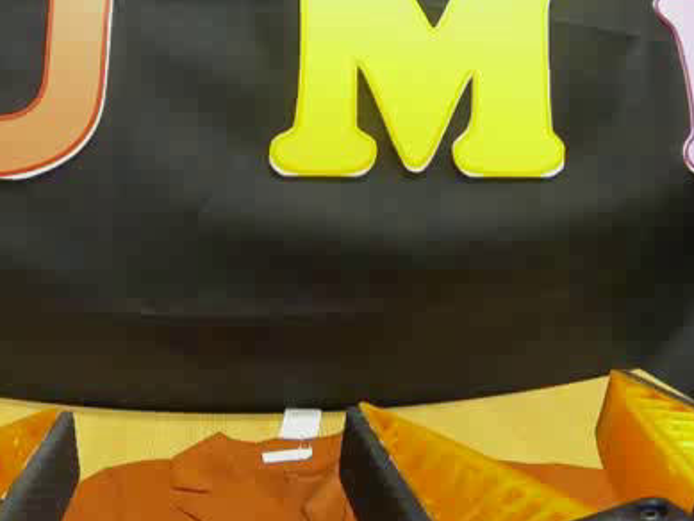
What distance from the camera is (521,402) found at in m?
0.729

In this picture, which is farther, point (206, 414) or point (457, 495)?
point (206, 414)

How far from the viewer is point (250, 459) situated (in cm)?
55.7

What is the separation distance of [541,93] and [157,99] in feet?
1.446

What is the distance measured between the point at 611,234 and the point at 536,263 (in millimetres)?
122

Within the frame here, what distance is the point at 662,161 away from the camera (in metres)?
0.693

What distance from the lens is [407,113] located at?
592 mm

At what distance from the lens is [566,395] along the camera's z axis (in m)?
0.737

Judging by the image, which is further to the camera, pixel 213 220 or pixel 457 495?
pixel 213 220

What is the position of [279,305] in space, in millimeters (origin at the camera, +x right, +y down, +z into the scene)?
(-72, 56, 613)

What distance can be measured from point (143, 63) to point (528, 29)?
45.2 cm

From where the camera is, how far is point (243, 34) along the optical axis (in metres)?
0.540

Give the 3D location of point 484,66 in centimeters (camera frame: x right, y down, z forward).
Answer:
(16.6, -24.1, 60.6)

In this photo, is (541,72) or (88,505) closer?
(88,505)

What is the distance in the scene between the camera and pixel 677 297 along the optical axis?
75.9cm

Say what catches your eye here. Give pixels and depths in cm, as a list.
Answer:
- light wooden table [138,434]: 58.3 cm

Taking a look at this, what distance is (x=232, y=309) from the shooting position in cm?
60.2

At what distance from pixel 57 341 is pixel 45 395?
9.5 centimetres
